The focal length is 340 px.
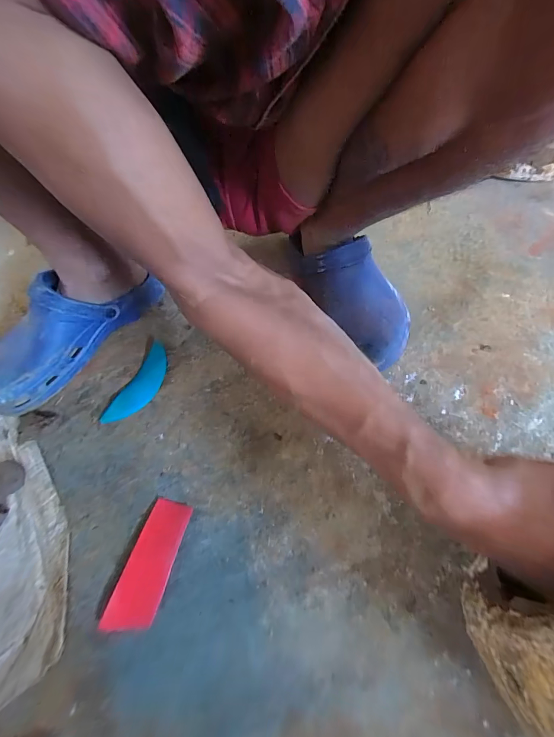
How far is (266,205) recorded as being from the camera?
39.7 centimetres

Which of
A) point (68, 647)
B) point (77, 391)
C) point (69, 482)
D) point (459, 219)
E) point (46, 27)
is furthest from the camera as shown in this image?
point (459, 219)

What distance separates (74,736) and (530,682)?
33.5cm

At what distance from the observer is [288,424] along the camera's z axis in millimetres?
412

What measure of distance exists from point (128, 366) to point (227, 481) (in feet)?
0.701

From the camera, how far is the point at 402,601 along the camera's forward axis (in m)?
0.317

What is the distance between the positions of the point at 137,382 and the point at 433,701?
0.429m

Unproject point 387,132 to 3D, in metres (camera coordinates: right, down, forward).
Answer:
(0.071, -0.151, 0.207)

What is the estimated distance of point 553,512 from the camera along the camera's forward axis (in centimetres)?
20.7

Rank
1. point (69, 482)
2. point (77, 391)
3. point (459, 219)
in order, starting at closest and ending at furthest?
1. point (69, 482)
2. point (77, 391)
3. point (459, 219)

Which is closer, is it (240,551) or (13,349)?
(240,551)

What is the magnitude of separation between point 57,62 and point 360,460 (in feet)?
1.254

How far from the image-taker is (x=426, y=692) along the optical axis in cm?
28.8

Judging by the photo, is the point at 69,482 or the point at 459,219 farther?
the point at 459,219

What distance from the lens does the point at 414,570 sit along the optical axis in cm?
32.8

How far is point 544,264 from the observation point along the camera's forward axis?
1.627 ft

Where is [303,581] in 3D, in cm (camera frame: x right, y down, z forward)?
(2.6, 19.7, 33.5)

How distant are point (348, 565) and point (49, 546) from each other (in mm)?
300

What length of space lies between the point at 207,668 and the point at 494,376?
16.45 inches

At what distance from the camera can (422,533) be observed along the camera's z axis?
1.122ft

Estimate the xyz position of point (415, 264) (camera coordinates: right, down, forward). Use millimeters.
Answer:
(219, -167, 527)

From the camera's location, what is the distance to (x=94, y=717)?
0.990ft
